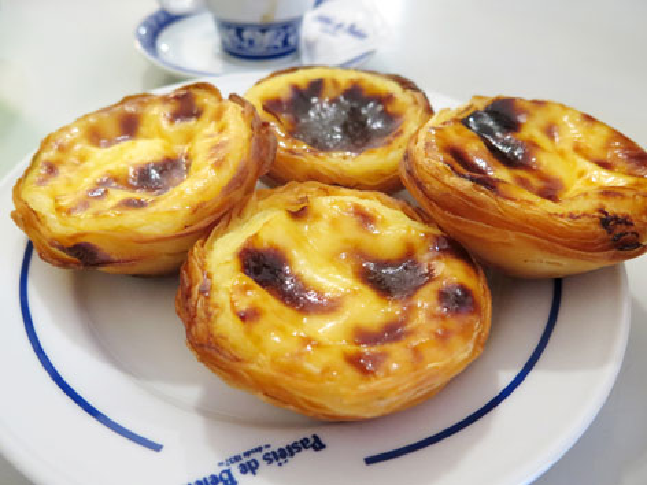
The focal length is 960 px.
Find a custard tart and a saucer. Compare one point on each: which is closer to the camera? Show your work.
Custard tart: at (332, 303), depth ≈ 26.4 cm
Saucer: at (199, 48), depth ≈ 43.9 cm
Depths: 26.4 < 43.9
Answer: custard tart
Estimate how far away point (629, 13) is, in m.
0.488
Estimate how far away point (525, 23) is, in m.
0.479
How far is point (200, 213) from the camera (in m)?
0.283
